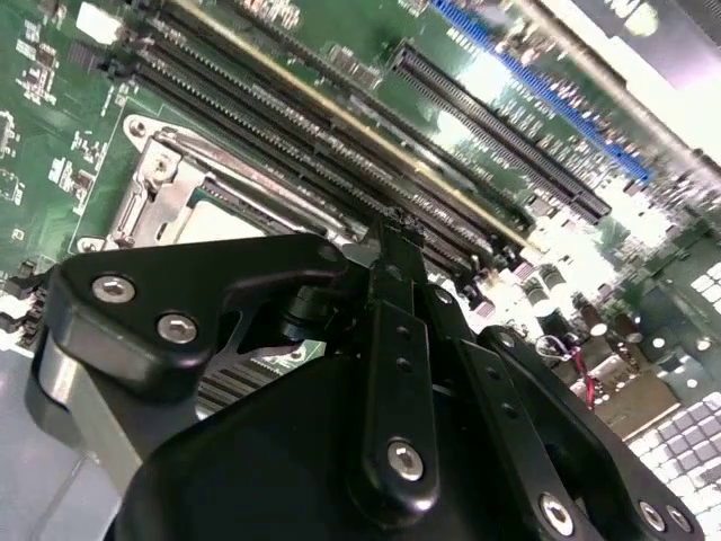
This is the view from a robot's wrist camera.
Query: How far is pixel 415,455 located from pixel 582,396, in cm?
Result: 15.2 cm
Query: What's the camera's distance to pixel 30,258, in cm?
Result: 17.8 cm
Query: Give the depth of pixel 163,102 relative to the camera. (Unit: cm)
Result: 14.5 cm
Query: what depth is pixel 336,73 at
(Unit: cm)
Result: 13.8 cm
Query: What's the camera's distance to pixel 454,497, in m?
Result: 0.068 m
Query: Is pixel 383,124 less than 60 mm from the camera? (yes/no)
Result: no
